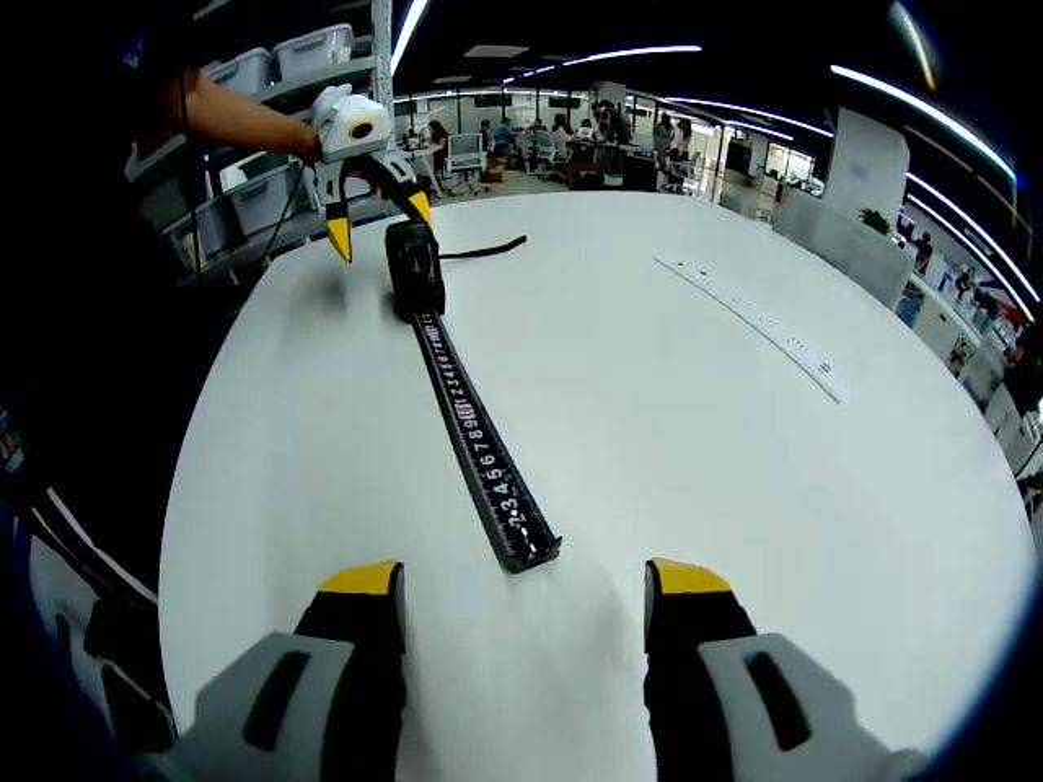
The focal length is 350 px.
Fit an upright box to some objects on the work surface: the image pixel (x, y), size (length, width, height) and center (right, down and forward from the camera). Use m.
- black tape measure: [517, 530], [0.275, 0.042, 0.076], [-0.048, -0.030, 0.213] m

